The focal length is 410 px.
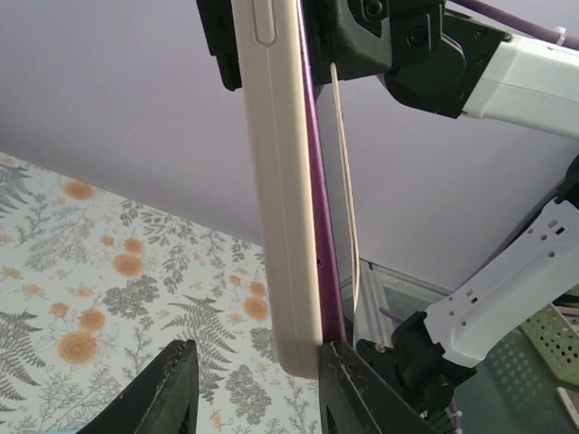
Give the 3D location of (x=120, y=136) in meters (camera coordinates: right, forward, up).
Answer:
(-0.290, 0.675, 0.138)

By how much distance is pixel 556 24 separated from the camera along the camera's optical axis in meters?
0.589

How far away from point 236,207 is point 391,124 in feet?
0.996

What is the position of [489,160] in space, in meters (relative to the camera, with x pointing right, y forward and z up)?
(0.333, 0.717, 0.095)

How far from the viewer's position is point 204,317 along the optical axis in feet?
1.808

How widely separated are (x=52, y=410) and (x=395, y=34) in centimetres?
43.4

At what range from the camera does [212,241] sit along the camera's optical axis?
68.1 cm

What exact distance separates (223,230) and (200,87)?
274mm

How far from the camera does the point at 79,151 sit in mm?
687

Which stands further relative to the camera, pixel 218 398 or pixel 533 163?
pixel 533 163

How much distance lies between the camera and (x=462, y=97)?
27.6 cm

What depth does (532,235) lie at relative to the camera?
1.386 feet

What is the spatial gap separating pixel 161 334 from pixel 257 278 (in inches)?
7.80

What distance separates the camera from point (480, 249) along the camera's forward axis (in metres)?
0.823

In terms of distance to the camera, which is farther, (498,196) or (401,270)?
(401,270)

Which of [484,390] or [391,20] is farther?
[484,390]

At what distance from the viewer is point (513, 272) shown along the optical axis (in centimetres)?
42.5

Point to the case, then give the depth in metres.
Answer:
[278,178], 0.084 metres
